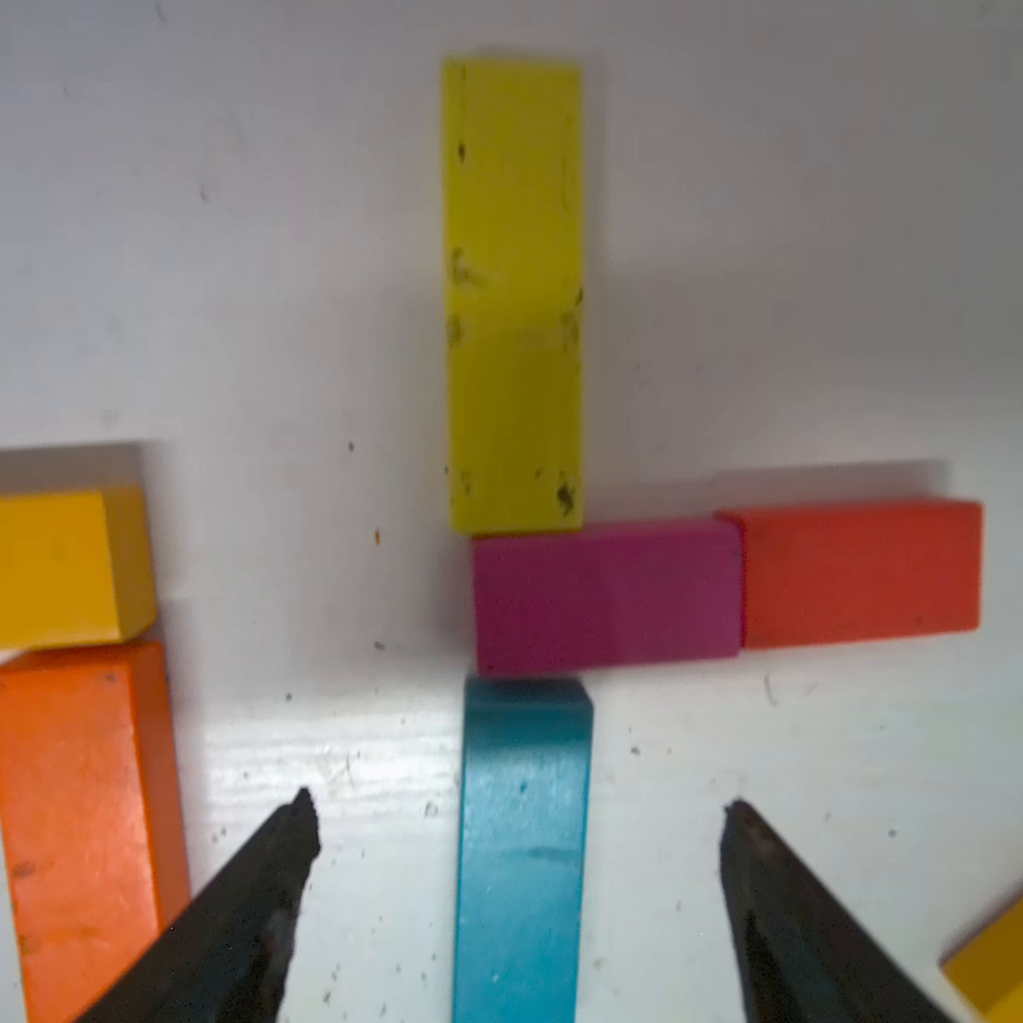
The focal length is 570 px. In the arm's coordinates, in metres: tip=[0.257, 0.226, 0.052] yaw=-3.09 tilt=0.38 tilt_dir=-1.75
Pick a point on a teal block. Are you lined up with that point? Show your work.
Teal block: pixel (524, 797)
Going straight down, the gripper lands at: (492, 744)
Gap right in the image ~ 0.007 m
Gap up in the image ~ -0.011 m
Image right, in the arm's axes = (cos(yaw), sin(yaw)) = (cos(-3.09), sin(-3.09)) = (-0.999, -0.052)
Image up, in the arm's axes = (-sin(yaw), cos(yaw)) = (0.052, -0.999)
Move = gap right * image right + gap up * image up = 0.007 * (-0.999, -0.052) + (-0.011) * (0.052, -0.999) = (-0.008, 0.011) m
Goal = tip + move = (0.257, 0.226) + (-0.008, 0.011) = (0.249, 0.237) m
Length of the move = sqrt((-0.008)**2 + 0.011**2) = 0.014 m
Lined up (within 0.02 m)? 0.014 < 0.02, so yes
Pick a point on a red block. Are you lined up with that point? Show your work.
Red block: pixel (854, 573)
Going straight down, the gripper lands at: (492, 744)
Gap right in the image ~ 0.081 m
Gap up in the image ~ 0.035 m
Image right, in the arm's axes = (cos(yaw), sin(yaw)) = (cos(-3.09), sin(-3.09)) = (-0.999, -0.052)
Image up, in the arm's axes = (-sin(yaw), cos(yaw)) = (0.052, -0.999)
Move = gap right * image right + gap up * image up = 0.081 * (-0.999, -0.052) + 0.035 * (0.052, -0.999) = (-0.079, -0.039) m
Goal = tip + move = (0.257, 0.226) + (-0.079, -0.039) = (0.178, 0.187) m
Length of the move = sqrt((-0.079)**2 + (-0.039)**2) = 0.088 m
Lined up (within 0.02 m)? 0.088 >= 0.02, so no
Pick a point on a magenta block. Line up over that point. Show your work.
Magenta block: pixel (627, 591)
Going straight down, the gripper lands at: (492, 744)
Gap right in the image ~ 0.029 m
Gap up in the image ~ 0.032 m
Image right, in the arm's axes = (cos(yaw), sin(yaw)) = (cos(-3.09), sin(-3.09)) = (-0.999, -0.052)
Image up, in the arm's axes = (-sin(yaw), cos(yaw)) = (0.052, -0.999)
Move = gap right * image right + gap up * image up = 0.029 * (-0.999, -0.052) + 0.032 * (0.052, -0.999) = (-0.027, -0.033) m
Goal = tip + move = (0.257, 0.226) + (-0.027, -0.033) = (0.230, 0.193) m
Length of the move = sqrt((-0.027)**2 + (-0.033)**2) = 0.043 m
Lined up before moving (within 0.02 m)? 0.043 >= 0.02, so no
